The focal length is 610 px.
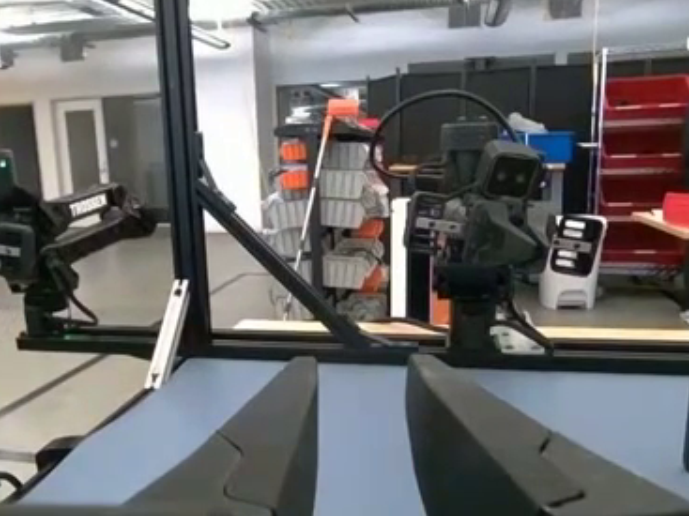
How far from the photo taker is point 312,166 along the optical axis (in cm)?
274.6

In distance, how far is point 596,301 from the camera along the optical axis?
3.769 m

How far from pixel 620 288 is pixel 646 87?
1.227 meters

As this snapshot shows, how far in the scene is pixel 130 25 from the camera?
192.02 inches

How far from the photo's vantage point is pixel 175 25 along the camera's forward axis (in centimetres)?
76.6

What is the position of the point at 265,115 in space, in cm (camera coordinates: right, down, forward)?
(-66.9, -119.0, 507.7)

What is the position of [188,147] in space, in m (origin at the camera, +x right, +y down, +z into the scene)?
(-0.204, -0.144, 0.780)

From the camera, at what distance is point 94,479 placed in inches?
20.02

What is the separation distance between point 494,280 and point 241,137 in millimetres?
4437

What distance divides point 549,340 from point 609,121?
126.61 inches

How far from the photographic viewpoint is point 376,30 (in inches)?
196.72

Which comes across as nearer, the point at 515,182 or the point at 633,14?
the point at 515,182

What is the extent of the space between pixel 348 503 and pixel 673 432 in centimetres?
32.4

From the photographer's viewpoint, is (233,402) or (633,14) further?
(633,14)

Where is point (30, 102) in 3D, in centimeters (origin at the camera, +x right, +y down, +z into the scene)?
(-261.8, -130.0, 490.3)

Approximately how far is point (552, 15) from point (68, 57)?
3.901 metres

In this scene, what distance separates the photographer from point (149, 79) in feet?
16.107

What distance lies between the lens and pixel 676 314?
11.277 feet

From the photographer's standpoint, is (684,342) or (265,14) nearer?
(684,342)

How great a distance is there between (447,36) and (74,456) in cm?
494.9

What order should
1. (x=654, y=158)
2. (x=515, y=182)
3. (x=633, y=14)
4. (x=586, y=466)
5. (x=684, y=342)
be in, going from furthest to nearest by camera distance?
(x=633, y=14) → (x=654, y=158) → (x=684, y=342) → (x=515, y=182) → (x=586, y=466)

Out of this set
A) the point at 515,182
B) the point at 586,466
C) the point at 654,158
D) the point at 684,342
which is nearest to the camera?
the point at 586,466

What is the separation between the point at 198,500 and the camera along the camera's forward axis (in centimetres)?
5.7
